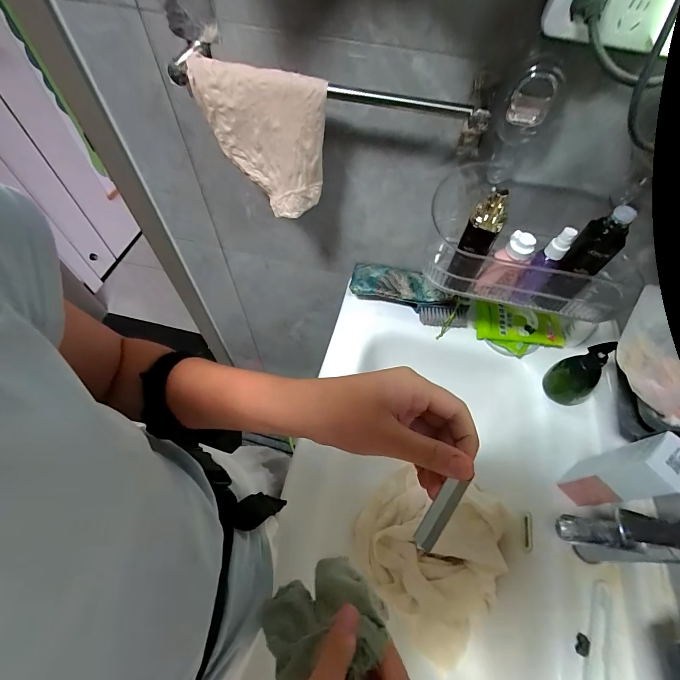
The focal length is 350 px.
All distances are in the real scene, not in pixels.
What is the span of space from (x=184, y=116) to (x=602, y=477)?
77.7 centimetres

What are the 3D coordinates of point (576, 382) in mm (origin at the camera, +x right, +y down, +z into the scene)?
(381, 69, 562)

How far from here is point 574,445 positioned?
22.22 inches

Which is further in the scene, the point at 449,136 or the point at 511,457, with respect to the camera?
the point at 511,457

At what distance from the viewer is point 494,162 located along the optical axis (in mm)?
470

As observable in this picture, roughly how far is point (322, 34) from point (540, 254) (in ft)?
1.230

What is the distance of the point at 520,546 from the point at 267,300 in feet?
2.248

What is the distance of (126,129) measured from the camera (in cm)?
58.1

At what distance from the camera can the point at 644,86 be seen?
29.5 cm

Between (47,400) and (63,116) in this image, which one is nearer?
(47,400)

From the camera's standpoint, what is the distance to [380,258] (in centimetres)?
68.7

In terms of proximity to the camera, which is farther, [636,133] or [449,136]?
[449,136]

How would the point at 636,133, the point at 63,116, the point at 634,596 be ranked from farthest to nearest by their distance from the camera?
the point at 63,116 → the point at 634,596 → the point at 636,133

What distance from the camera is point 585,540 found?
1.290 ft

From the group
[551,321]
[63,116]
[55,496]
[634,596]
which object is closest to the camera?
[55,496]

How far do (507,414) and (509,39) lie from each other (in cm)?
53.8

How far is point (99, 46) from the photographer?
49.3 cm

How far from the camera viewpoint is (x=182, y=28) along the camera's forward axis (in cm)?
44.8

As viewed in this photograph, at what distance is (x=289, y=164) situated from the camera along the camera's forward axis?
0.477 meters

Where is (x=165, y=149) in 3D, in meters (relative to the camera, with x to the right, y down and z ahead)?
(-0.293, -0.320, 0.584)

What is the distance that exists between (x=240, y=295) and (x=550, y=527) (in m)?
0.758

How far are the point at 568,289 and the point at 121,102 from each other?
2.401 feet

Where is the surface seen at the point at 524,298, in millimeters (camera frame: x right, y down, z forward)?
(262, -59, 493)
